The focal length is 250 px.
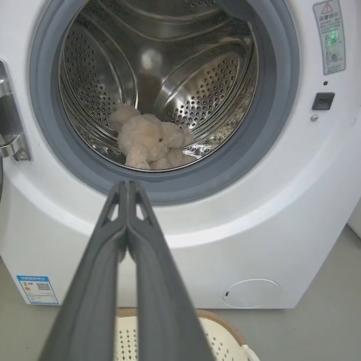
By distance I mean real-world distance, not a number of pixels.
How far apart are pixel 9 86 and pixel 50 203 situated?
19.1cm

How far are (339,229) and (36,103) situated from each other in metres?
0.51

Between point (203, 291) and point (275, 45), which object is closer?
point (275, 45)

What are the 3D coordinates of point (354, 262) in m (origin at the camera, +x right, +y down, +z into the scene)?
(0.466, 0.223, 0.748)

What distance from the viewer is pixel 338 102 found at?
34.3cm

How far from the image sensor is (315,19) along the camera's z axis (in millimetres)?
286

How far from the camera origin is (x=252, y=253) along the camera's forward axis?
463 millimetres

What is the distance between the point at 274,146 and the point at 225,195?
0.333 feet

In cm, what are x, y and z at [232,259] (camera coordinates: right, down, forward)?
(9.1, 14.3, 46.9)

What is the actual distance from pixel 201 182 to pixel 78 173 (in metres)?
0.19

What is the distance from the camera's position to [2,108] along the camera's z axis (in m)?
0.28

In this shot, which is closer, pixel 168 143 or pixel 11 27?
pixel 11 27

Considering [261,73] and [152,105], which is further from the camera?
[152,105]

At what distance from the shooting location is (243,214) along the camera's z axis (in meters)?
0.43

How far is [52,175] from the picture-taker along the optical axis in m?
0.35

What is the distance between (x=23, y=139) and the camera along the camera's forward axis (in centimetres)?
31.0

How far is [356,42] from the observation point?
30.1cm
